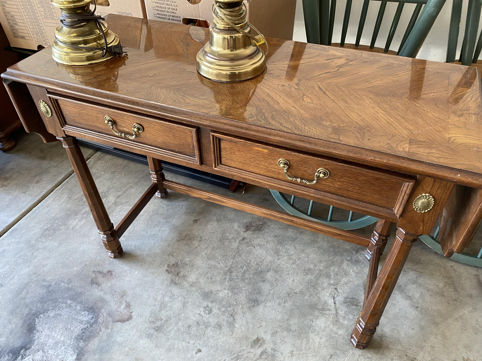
In this picture, how far from the camera is the spot at pixel column 97, row 112? (in centimetres) Return JSON.
Answer: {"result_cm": 114.2}
In this picture, how far from the camera is the wooden stretcher rail @ column 268, row 212? (in centimetres) Return JSON.
Answer: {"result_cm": 154.7}
In this picture, how far from the camera is the wooden drawer @ column 305, row 166? (in centimetres) Return JSON.
Answer: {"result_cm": 100.3}
In this picture, how far from the camera is the brass drawer pull @ column 296, row 179? (in centimetres) Return JSON.
Answer: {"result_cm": 102.3}
